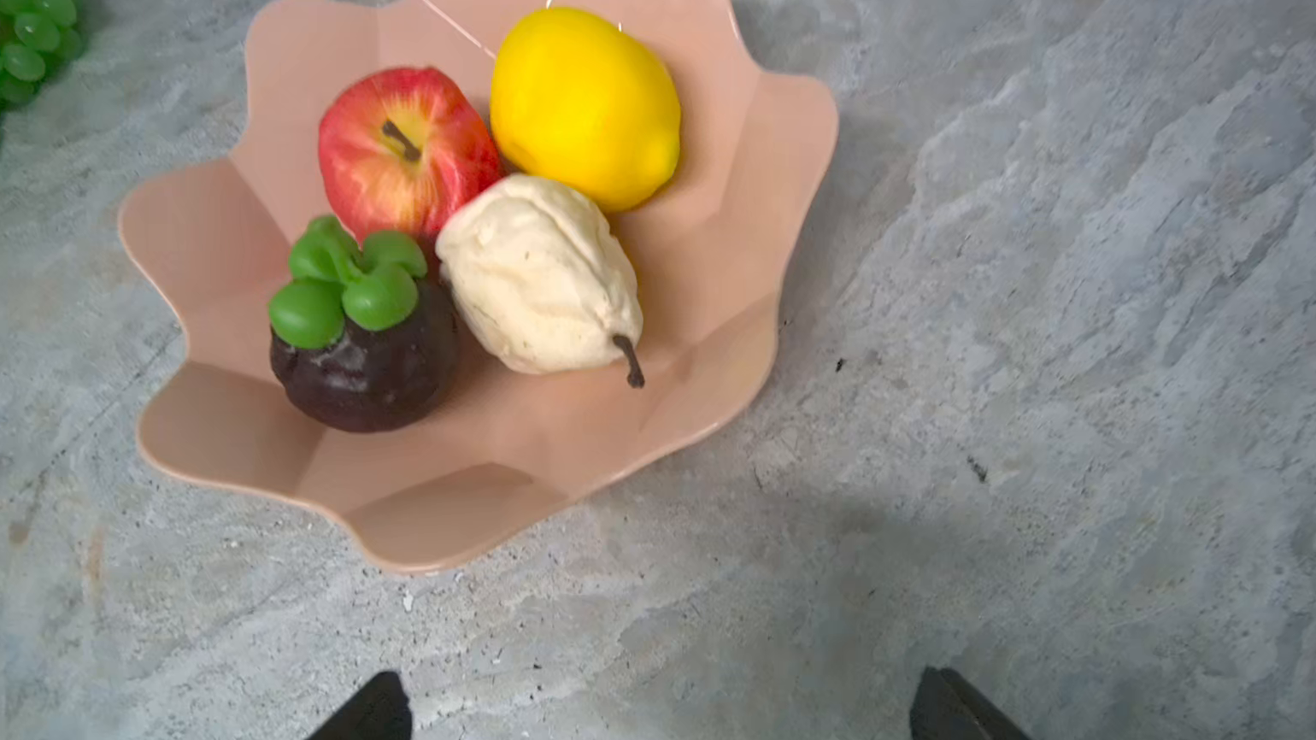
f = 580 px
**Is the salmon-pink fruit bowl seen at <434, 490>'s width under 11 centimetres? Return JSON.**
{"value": false}

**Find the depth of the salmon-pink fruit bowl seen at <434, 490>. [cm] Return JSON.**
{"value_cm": 18.3}

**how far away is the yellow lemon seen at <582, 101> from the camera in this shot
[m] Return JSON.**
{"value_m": 0.199}

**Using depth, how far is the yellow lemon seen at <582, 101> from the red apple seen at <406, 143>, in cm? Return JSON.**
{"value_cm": 6.2}

